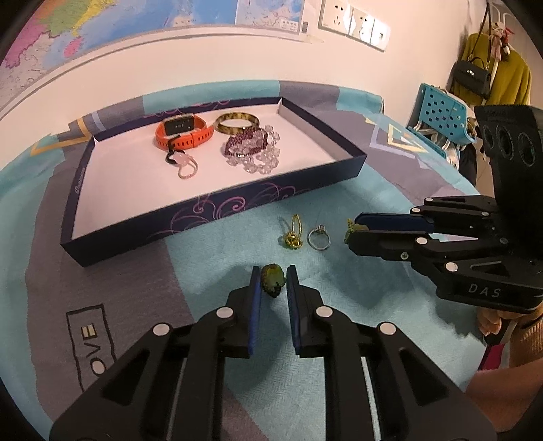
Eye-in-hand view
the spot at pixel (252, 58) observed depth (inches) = 12
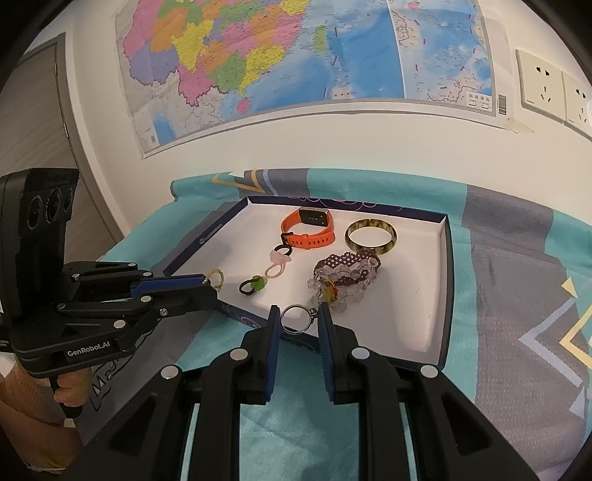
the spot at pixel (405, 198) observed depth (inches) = 12
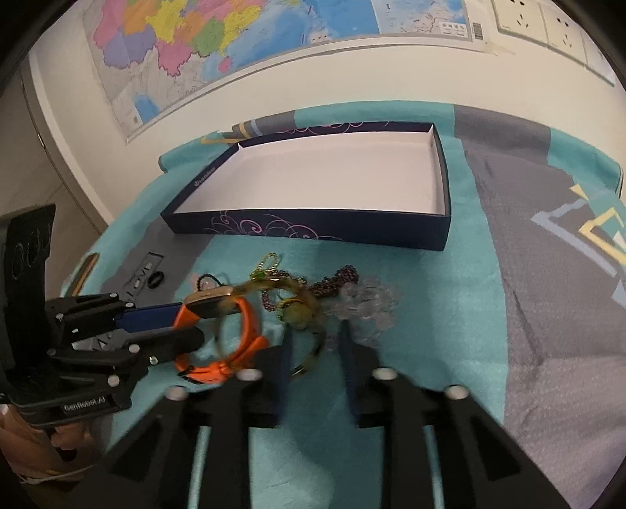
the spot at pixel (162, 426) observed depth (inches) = 2
